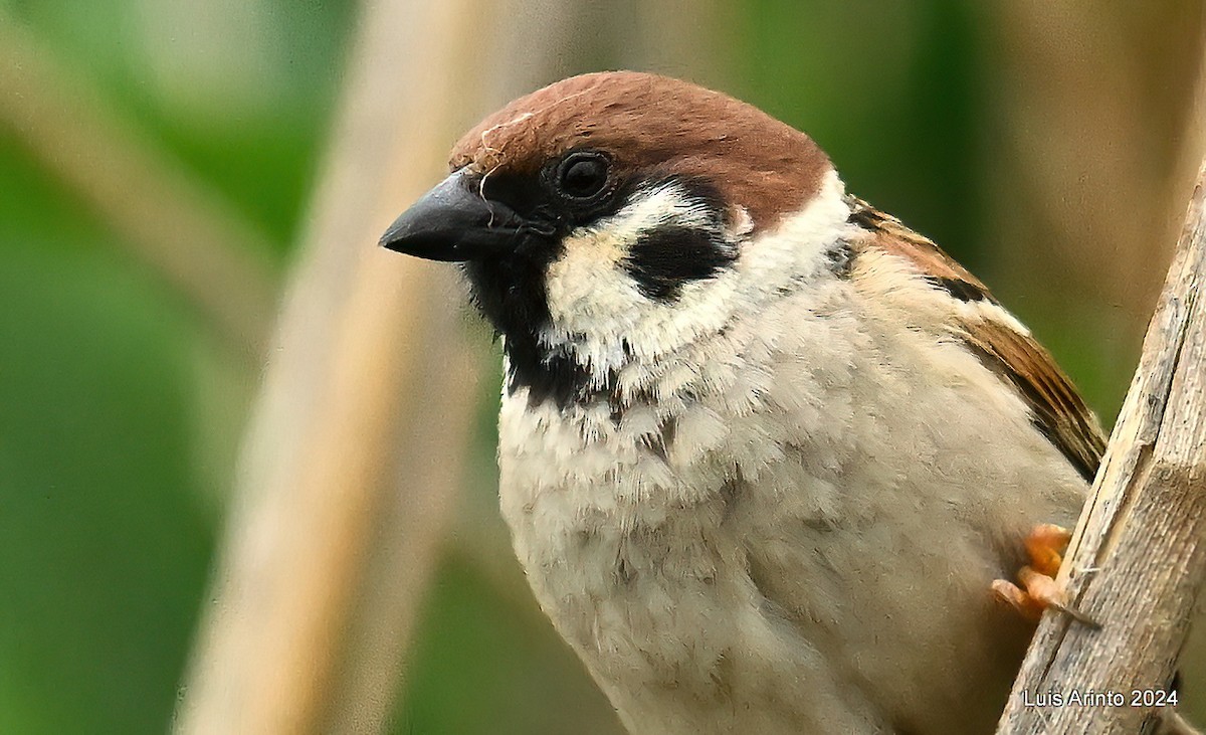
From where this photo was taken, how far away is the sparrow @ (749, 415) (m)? The sparrow @ (749, 415) sits about 0.154m away.
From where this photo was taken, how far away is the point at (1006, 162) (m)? The point at (1006, 162) sits about 0.178m away.
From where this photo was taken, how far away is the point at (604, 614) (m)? The point at (604, 614) sits about 0.158m away.
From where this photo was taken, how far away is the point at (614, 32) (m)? The point at (614, 32) sits about 0.182m away.
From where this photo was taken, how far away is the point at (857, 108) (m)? The point at (857, 108) sits about 0.187m away.
